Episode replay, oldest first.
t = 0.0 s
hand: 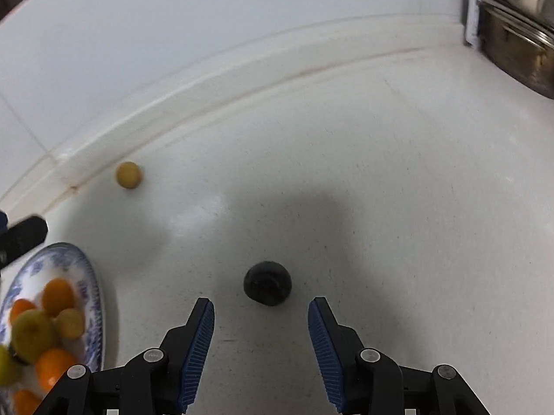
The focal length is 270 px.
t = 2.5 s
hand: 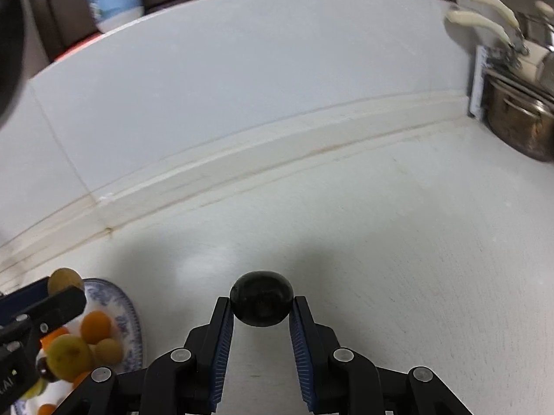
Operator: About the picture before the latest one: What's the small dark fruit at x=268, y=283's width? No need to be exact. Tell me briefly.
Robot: About 0.03m across.
